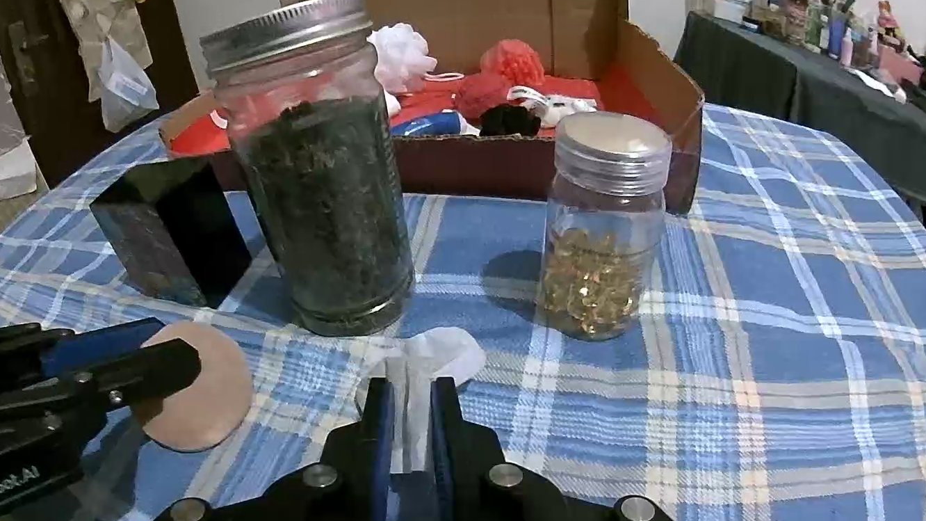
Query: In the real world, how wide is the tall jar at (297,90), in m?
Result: 0.051 metres
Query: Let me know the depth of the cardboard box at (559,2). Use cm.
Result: 34.6 centimetres
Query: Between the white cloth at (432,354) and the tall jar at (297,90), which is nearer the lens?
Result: The tall jar
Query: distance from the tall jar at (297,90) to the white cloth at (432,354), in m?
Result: 0.097 metres
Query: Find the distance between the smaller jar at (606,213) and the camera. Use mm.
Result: 125 millimetres
